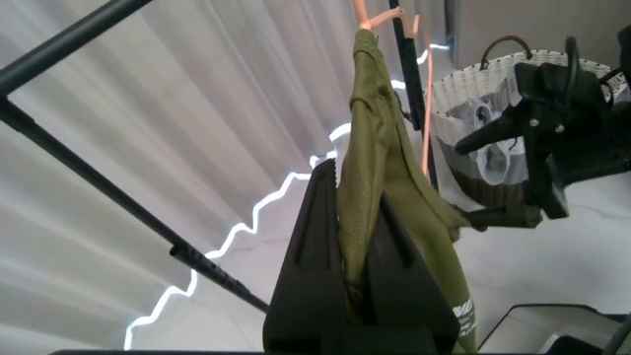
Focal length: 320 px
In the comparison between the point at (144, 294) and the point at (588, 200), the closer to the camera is the point at (588, 200).
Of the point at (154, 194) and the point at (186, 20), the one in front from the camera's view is the point at (186, 20).
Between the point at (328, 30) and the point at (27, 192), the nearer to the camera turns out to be the point at (27, 192).
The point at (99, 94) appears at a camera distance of 102.6 centimetres.
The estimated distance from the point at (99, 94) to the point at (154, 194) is 43.6 centimetres.
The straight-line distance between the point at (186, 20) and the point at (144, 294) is 119.0 centimetres.
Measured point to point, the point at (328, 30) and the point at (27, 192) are 130.1 centimetres apart.
